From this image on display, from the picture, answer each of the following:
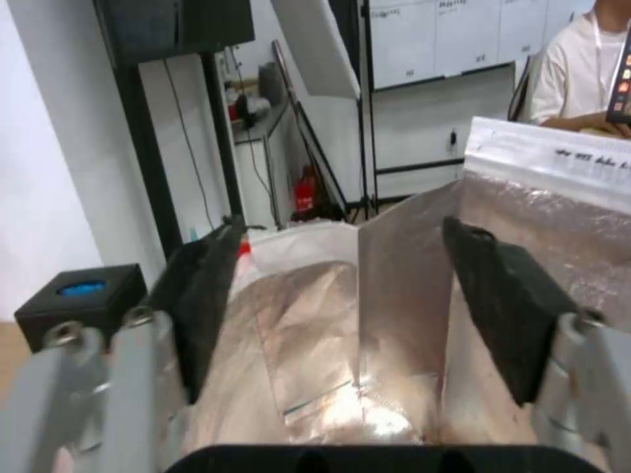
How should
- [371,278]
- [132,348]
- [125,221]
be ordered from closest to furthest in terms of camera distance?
[132,348] → [371,278] → [125,221]

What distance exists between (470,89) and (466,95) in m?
0.05

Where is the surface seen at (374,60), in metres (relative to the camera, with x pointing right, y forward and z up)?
(0.445, 2.461, 1.023)

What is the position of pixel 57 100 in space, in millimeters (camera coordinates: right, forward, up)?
(-531, 648, 210)

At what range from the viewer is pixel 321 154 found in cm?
279.9

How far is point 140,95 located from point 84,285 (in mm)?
346

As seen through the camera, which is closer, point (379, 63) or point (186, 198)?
point (186, 198)

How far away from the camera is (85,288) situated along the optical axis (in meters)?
0.69

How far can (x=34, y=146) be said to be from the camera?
64.5 centimetres

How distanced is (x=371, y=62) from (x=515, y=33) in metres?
1.10

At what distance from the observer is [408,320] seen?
33.5 centimetres

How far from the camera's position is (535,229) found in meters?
0.26

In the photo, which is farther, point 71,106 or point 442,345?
point 71,106

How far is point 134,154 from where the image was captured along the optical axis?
33.66 inches

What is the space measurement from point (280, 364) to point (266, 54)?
8.692 feet

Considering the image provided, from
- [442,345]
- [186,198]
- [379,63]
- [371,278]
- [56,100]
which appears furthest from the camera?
[379,63]

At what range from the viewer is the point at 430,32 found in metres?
2.37

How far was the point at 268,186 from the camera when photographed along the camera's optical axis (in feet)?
6.07

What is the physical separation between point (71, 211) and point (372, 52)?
2.24m

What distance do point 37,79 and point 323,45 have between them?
1.15m

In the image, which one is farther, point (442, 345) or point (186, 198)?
point (186, 198)

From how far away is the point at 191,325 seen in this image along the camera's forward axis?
8.8 cm

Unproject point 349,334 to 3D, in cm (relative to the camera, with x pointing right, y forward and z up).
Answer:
(3.3, 33.0, -7.5)
